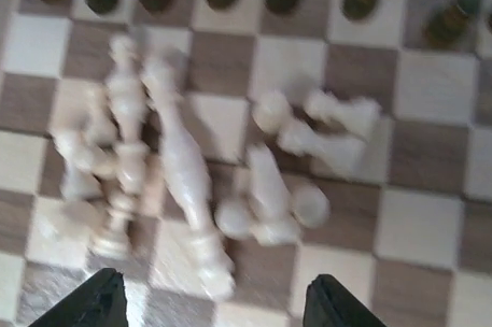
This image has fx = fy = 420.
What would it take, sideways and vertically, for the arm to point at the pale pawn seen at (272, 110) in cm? right by 2.0 / up by 1.1
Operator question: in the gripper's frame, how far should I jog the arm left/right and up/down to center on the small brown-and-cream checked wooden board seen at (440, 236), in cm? right by 8.9 / down by 3.7
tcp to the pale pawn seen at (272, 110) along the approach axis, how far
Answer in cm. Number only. 7.9
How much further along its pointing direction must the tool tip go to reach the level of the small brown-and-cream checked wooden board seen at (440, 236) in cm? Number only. 6.3
